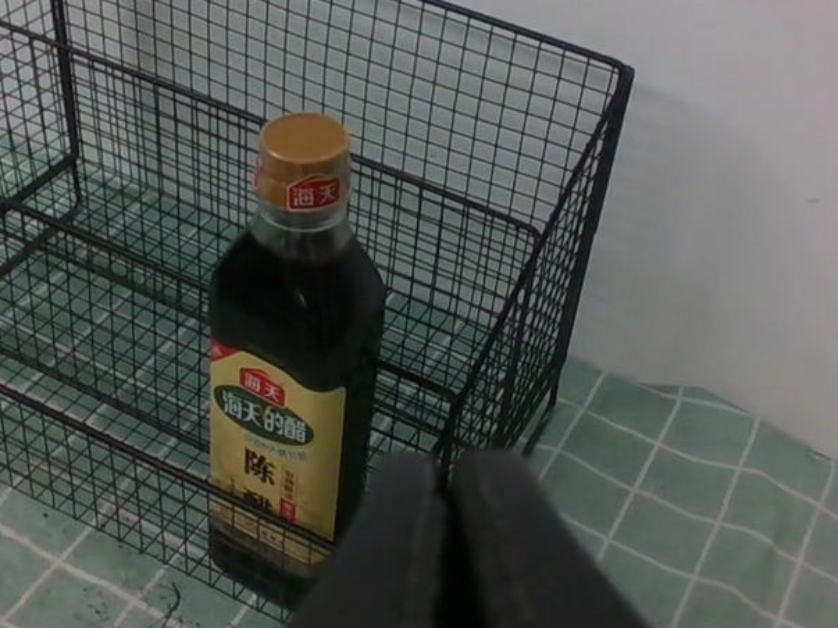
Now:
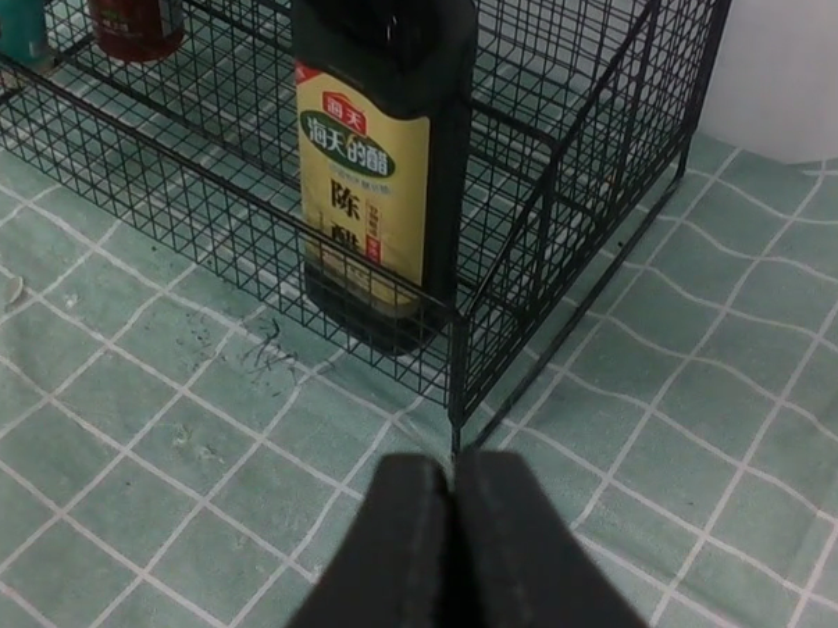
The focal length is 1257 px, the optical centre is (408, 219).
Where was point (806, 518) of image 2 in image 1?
out of view
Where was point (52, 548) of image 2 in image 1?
out of view
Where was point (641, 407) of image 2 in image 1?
out of view
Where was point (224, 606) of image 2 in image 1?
out of view
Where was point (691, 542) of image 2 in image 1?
out of view
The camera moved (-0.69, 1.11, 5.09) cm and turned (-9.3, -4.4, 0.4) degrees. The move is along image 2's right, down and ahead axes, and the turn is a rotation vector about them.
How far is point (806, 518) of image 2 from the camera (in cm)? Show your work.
In image 1: out of view, so can't triangulate
Depth ~ 56.2 cm
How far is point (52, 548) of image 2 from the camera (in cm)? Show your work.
In image 1: out of view, so can't triangulate
Depth ~ 55.2 cm
